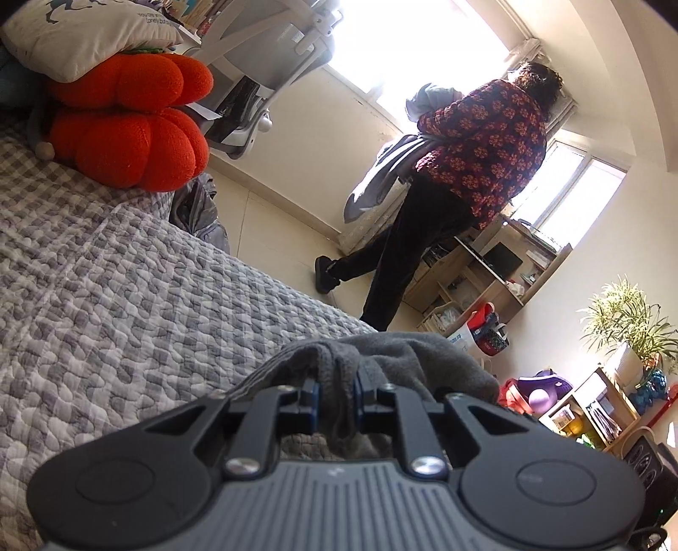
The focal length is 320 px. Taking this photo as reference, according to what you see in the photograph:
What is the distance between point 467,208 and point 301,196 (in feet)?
5.046

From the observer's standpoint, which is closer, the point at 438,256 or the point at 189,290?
the point at 189,290

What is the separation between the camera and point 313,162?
7.251 feet

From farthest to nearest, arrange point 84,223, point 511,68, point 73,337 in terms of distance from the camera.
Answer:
point 511,68 > point 84,223 > point 73,337

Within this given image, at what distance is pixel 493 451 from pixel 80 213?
499 mm

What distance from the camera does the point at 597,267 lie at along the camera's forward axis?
1.517 m

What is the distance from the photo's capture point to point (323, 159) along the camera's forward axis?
2.209 metres

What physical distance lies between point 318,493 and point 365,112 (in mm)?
2467

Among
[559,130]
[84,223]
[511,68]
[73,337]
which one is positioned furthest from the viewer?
[559,130]

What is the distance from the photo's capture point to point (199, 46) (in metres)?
0.706

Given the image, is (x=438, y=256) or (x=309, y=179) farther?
(x=438, y=256)

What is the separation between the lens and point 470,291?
2415 mm

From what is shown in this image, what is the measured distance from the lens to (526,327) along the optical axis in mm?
1826

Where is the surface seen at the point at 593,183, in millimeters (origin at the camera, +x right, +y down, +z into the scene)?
(2181, -966, 1856)

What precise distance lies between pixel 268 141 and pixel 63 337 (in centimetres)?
219.8

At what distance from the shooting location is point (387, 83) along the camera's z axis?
1937 mm

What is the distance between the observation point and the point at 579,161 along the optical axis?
2.023 metres

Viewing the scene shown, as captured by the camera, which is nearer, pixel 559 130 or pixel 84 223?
pixel 84 223

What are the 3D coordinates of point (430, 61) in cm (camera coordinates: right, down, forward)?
(73.5, -181.7, 184.3)

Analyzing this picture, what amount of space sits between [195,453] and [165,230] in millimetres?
450

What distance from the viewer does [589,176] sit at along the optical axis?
1.923 meters

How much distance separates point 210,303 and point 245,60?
2.877 ft

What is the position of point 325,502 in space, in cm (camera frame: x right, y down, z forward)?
(-0.2, 3.7, 4.9)
